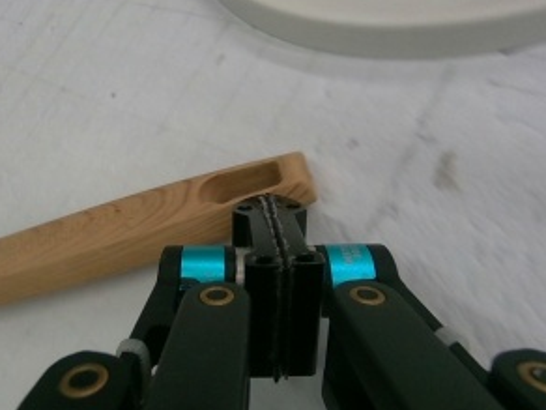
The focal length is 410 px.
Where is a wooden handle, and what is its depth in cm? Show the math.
Pixel: (103, 240)
Opposite edges: (106, 203), (127, 269)
Apparent span = sqrt((127 - 106)^2 + (269 - 203)^2) = 69 px
Real span: about 2.0 cm
Depth = focal length * real span / apparent span = 410 * 2.0 / 69 = 11.9 cm
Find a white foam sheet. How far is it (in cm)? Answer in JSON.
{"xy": [27, 103], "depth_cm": 17.8}
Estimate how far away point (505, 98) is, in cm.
10.5
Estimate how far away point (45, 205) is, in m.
0.150
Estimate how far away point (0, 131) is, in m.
0.177
